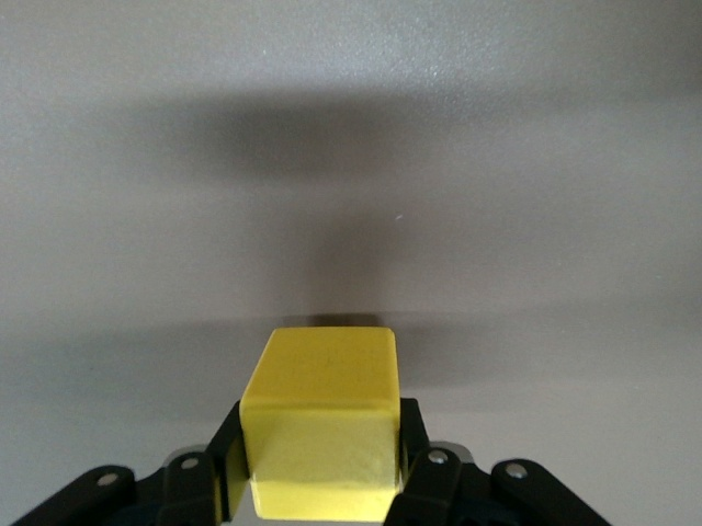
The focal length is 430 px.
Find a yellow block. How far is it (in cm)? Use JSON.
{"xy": [320, 402], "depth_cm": 13.0}
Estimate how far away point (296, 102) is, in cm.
15.5
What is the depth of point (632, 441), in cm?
20.2
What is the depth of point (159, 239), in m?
0.17
